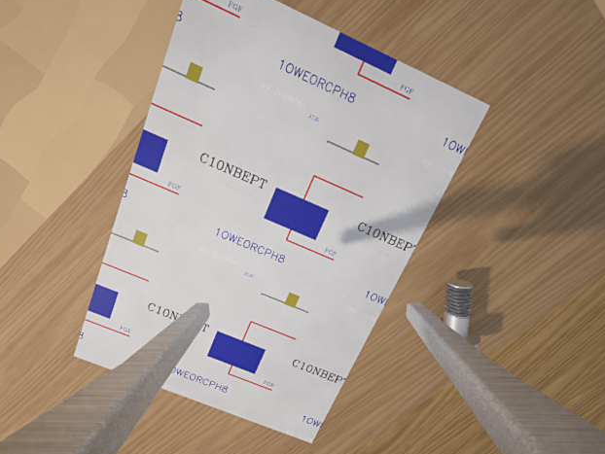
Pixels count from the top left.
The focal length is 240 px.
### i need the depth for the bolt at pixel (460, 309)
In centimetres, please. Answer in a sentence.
The bolt at pixel (460, 309) sits about 16.3 centimeters away.

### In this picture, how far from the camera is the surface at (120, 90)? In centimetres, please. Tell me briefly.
Looks like 16.6 centimeters.

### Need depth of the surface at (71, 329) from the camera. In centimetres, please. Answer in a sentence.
The surface at (71, 329) sits about 19.3 centimeters away.

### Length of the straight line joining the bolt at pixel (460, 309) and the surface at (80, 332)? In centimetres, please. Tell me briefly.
28.6 centimeters

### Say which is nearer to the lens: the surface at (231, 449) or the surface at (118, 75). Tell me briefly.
The surface at (118, 75), it seems.

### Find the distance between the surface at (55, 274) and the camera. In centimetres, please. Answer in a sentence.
Its depth is about 18.6 centimeters.

